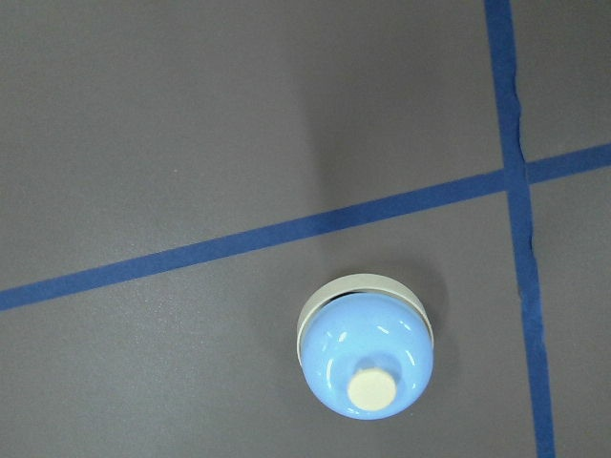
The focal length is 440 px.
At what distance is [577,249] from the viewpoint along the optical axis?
0.686 ft

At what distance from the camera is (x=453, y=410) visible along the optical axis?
0.234 m

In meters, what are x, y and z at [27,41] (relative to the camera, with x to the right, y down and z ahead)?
(-0.115, -0.078, 0.182)

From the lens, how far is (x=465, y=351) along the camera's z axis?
224mm

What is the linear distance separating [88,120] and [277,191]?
8.8 cm

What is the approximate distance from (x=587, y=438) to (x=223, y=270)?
22.1cm

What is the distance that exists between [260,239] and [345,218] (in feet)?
0.134

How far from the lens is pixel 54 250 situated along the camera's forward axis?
0.212 metres

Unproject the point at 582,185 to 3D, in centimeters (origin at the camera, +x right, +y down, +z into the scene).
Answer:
(12.5, -2.0, 19.9)

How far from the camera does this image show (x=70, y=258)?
0.214m

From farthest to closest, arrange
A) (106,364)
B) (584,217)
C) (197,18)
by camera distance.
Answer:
(106,364)
(584,217)
(197,18)

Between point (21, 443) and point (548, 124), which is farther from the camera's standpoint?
point (21, 443)

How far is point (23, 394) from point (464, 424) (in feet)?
0.770

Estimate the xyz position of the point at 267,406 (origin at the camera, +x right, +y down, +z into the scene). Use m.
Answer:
(-0.020, 0.093, 0.234)

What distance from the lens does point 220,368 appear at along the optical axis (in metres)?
0.227

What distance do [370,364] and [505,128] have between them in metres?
0.116

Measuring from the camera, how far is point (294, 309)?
0.217 m

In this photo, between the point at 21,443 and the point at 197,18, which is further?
the point at 21,443

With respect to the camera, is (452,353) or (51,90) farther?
(452,353)

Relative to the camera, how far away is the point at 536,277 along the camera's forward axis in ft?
0.700

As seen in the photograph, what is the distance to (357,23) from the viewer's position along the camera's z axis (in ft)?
0.587

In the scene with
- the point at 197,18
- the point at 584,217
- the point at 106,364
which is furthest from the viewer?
the point at 106,364
